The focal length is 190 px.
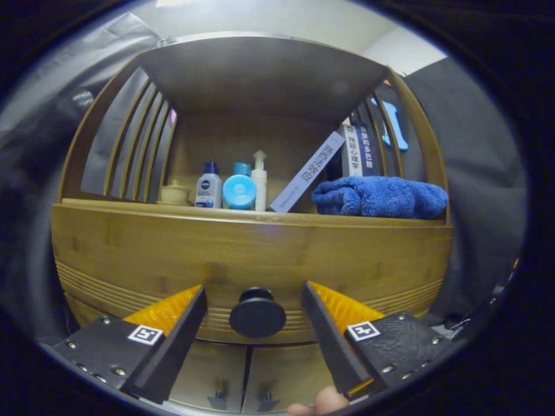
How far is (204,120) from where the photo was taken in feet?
1.689

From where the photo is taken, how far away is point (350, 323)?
0.080 metres

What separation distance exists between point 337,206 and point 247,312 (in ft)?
0.664

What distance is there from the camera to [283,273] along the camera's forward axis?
14.1 cm

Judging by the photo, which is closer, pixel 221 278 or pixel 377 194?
pixel 221 278

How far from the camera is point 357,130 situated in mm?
392

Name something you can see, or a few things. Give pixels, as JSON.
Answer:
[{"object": "drawer knob", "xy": [256, 314]}]

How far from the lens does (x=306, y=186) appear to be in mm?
368

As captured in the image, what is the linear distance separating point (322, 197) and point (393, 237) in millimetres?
155

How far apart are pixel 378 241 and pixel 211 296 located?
15.6 cm

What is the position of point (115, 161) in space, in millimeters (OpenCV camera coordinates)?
(-287, -103, 238)

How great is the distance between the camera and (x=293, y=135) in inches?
21.70

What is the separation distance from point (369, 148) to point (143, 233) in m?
0.456

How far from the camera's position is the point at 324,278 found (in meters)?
0.146

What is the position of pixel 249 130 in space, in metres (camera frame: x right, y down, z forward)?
(-0.080, -0.273, 0.533)

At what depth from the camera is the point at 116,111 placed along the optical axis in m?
0.422

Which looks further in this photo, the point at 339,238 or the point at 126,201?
the point at 126,201

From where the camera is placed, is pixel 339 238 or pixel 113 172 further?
pixel 113 172
